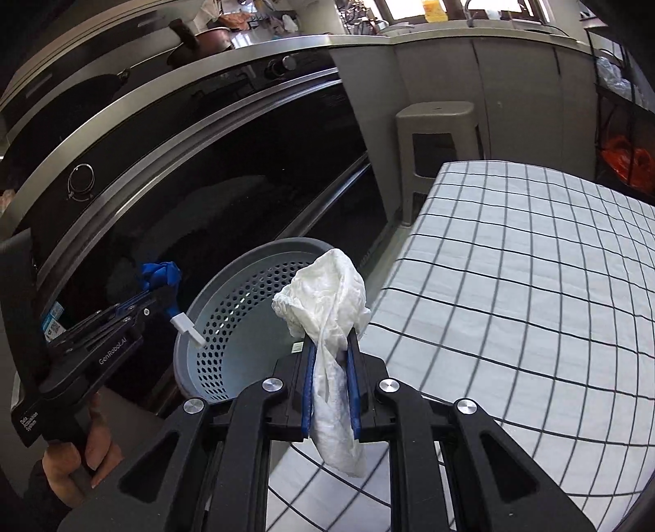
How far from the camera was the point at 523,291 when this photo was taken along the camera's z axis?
0.200 meters

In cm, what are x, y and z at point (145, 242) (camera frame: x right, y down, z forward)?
(-29.3, -5.9, 32.1)

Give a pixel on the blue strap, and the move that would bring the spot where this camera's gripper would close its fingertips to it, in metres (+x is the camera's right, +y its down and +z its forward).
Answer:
[159,273], offset (-0.139, -0.041, 0.042)

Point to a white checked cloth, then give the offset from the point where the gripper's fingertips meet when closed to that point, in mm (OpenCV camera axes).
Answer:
(531,287), offset (209, -28, 69)

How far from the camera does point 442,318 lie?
0.221 m

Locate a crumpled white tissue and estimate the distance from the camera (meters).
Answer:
[327,302], 0.121 meters

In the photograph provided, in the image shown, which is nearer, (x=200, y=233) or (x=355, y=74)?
(x=200, y=233)

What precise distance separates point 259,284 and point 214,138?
10.79 inches

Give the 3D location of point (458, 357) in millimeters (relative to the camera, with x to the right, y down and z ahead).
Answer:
(112, 67, 190)

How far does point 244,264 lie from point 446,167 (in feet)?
1.343

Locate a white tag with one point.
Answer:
(186,325)

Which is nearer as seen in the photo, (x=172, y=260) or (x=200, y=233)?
(x=172, y=260)

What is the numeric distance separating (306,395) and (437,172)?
91.3 cm

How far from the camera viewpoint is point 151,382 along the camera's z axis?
1.162ft

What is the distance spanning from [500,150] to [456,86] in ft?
1.099

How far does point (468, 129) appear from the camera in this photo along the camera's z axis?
2.020 feet

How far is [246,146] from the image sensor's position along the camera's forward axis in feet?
1.359

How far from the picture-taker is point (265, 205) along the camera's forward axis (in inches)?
19.34

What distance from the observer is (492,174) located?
340 millimetres

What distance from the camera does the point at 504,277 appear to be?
0.724 feet

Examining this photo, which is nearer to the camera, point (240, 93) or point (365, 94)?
point (240, 93)

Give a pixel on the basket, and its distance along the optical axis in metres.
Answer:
(245, 261), 0.390 metres
